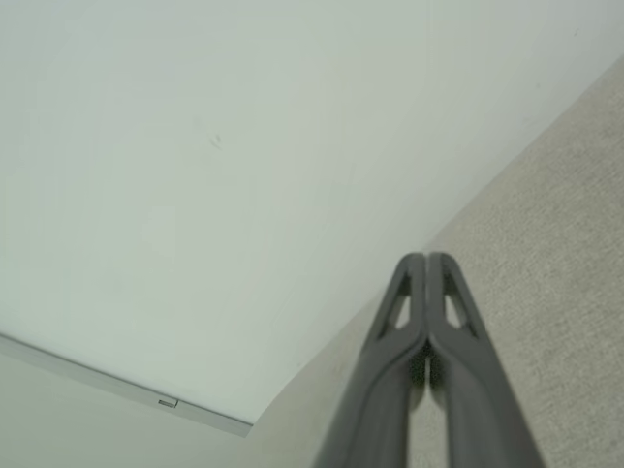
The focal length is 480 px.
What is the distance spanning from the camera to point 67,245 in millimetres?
876

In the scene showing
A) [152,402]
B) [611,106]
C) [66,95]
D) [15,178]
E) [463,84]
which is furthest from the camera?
[152,402]

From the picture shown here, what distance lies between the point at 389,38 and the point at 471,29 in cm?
9.4

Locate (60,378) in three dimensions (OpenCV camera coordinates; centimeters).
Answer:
(-48.1, 28.3, 103.4)

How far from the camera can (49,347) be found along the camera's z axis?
3.523ft

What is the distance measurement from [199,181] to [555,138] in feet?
1.69

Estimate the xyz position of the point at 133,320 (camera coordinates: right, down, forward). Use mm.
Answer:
(-323, 160, 962)

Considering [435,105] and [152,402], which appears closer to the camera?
[435,105]

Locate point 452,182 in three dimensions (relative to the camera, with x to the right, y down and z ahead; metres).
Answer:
(0.189, -0.071, 0.622)

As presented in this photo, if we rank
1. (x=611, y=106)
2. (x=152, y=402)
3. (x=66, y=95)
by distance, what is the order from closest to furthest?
(x=611, y=106) → (x=66, y=95) → (x=152, y=402)

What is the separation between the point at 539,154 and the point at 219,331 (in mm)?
711

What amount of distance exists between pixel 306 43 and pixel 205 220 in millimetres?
322

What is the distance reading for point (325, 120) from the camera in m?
0.62

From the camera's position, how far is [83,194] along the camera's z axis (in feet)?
2.62

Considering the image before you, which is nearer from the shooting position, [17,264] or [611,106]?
[611,106]

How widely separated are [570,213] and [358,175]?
396 millimetres

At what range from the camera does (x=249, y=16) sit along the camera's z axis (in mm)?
570

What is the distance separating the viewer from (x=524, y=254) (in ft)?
0.99

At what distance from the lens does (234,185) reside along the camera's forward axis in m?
0.72

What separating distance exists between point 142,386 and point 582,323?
103.7 centimetres

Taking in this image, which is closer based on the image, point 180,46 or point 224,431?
point 180,46

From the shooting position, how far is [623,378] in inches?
7.20

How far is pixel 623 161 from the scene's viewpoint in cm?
25.3
